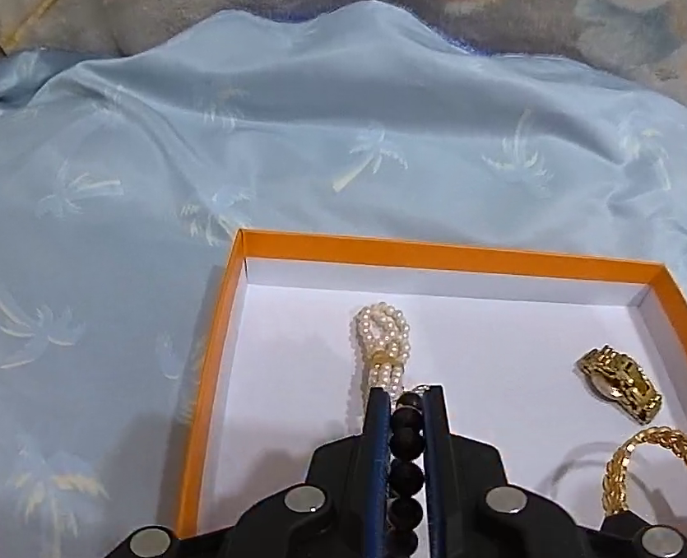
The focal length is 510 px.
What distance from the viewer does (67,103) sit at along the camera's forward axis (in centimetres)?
30.0

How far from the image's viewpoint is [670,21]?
27.1 centimetres

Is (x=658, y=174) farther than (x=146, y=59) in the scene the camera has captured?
No

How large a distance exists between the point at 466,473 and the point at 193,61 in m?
0.283

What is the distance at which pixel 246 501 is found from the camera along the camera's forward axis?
0.515 feet

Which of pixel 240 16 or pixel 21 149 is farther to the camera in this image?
pixel 240 16

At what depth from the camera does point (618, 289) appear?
0.226 metres

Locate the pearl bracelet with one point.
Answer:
[379, 336]

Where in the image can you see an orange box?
[446,249]

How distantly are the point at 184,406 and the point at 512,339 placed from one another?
0.141 meters

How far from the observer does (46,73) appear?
330 millimetres

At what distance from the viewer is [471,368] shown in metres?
0.204

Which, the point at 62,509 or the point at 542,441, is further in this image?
the point at 542,441

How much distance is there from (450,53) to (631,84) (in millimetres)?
135

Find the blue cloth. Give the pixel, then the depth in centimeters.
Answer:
(76,311), 20.1 centimeters

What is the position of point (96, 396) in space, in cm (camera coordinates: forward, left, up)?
(17.7, 9.7, -4.5)

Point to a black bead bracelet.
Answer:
(408,476)

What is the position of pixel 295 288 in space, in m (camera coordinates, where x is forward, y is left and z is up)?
(0.226, 0.021, -0.004)

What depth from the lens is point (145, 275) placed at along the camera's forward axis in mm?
223

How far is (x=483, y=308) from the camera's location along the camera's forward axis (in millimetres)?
227

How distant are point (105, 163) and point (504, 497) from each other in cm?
27.0
